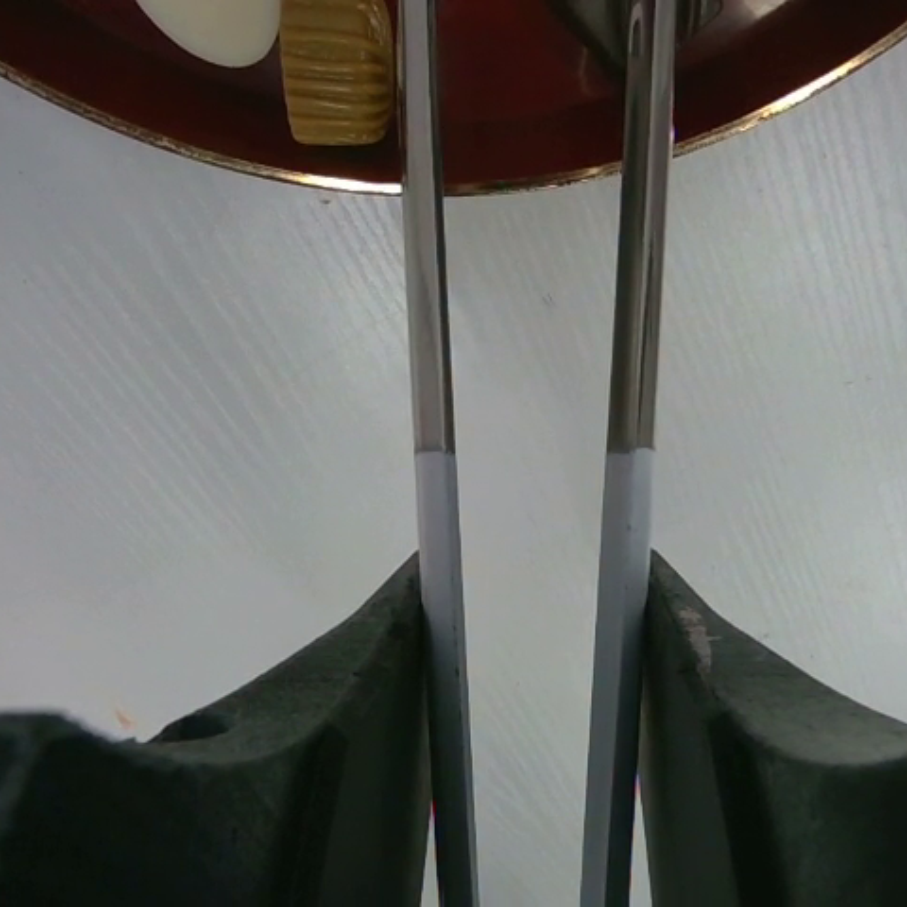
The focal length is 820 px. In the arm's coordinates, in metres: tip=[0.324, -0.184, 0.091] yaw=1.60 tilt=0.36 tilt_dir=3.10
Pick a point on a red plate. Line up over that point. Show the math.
Red plate: pixel (531, 108)
Spot straight below the gripper: (530, 376)
Gap right in the image ≈ 0.001 m
Gap up in the image ≈ 0.068 m
Image right, in the arm's axes = (cos(yaw), sin(yaw)) = (cos(1.60), sin(1.60)) = (-0.029, 1.000)
Image up, in the arm's axes = (-sin(yaw), cos(yaw)) = (-1.000, -0.029)
Move = gap right × image right + gap up × image up = 0.001 × (-0.029, 1.000) + 0.068 × (-1.000, -0.029) = (-0.068, -0.001) m
Target = tip + move = (0.324, -0.184) + (-0.068, -0.001) = (0.256, -0.185) m
Length of the move = √((-0.068)² + (-0.001)²) = 0.068 m
Already lined up (within 0.02 m)? 0.068 ≥ 0.02, so no
